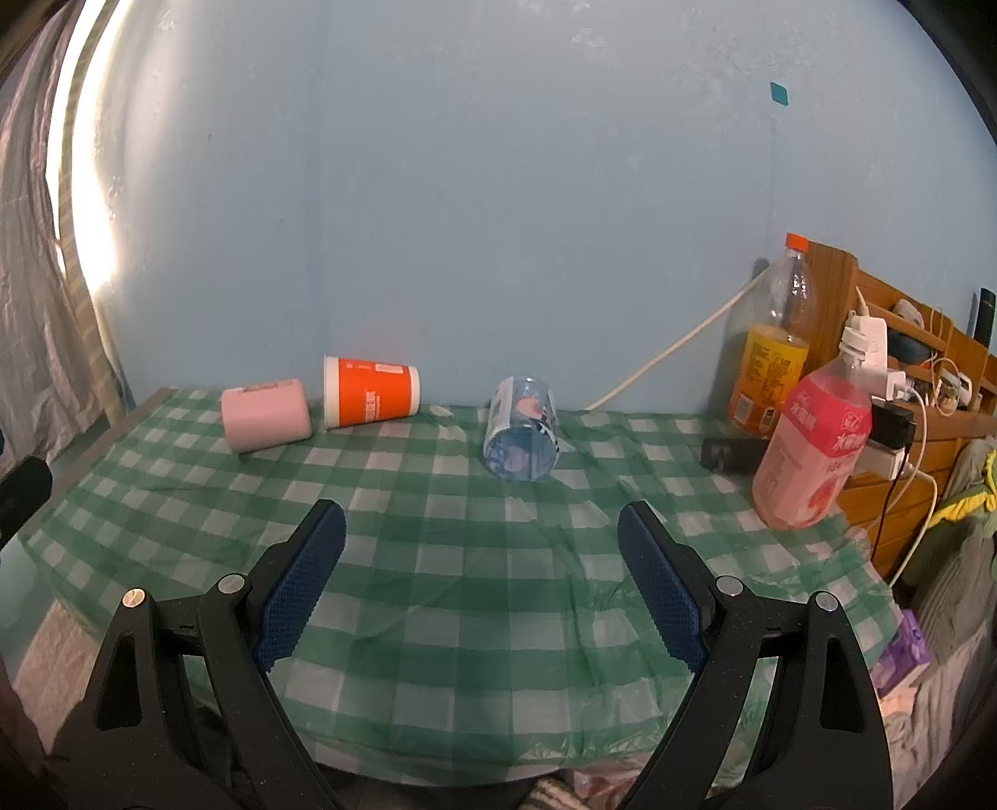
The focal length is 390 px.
**Question:** The pink bottle at (804, 493) is not as close as the orange cup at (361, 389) to which side edge of the photo, right or left?
**Answer:** Left.

**Question:** Of the two ends of the x-interval covering the orange cup and the pink bottle at (804, 493), which, right or left, is set by the pink bottle at (804, 493)?
**Answer:** Right.

**Question:** Viewing this photo on a small screen that starts at the top and scrolls down, which of the orange juice bottle at (784, 299) or the pink bottle at (804, 493) comes into view last?
**Answer:** The pink bottle.

**Question:** If a flash went off at the camera, which object would its light reach last, the orange cup or the pink bottle at (804, 493)?
**Answer:** The orange cup.

**Question:** If both were the same real size, which would look bigger in the photo: the orange juice bottle at (784, 299) or the pink bottle at (804, 493)?
**Answer:** The pink bottle.

**Question:** If this photo were cropped to just its left half, would most of the orange juice bottle at (784, 299) survive the crop?
**Answer:** No.

